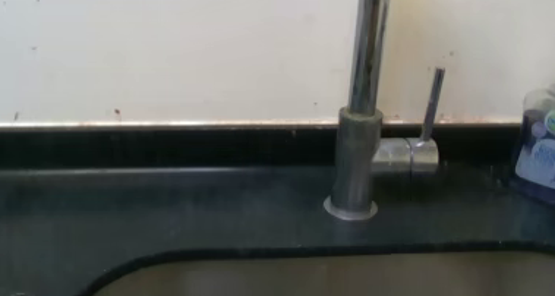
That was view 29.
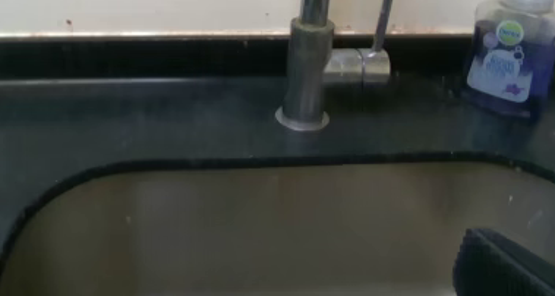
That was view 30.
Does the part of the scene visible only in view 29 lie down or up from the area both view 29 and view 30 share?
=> Up
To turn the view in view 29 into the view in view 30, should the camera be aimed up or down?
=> Down
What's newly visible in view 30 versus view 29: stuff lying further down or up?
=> Down
